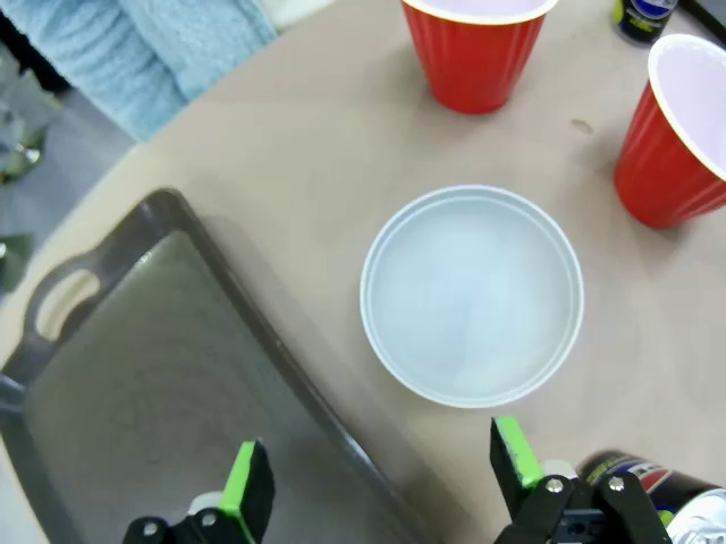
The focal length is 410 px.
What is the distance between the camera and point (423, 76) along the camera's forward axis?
27.8cm

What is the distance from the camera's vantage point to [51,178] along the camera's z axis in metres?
1.158

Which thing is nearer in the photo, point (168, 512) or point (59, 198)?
point (168, 512)

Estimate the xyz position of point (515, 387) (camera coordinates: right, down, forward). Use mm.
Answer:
(92, 60, 216)

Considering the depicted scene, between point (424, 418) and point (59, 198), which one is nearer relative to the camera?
point (424, 418)

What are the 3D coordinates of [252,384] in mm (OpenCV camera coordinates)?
(-61, 62, 237)

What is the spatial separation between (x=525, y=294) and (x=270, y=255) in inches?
6.22

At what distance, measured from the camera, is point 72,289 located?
26.1 centimetres

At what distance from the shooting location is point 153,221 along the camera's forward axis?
0.261 meters

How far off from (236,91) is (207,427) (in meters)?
0.243

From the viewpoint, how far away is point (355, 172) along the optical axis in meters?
0.265

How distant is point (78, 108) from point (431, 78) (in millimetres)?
1548

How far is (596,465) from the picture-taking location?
0.704ft

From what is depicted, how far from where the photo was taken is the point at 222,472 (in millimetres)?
229

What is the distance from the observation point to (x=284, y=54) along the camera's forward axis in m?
0.290

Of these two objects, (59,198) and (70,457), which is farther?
(59,198)

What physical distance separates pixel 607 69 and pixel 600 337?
233mm
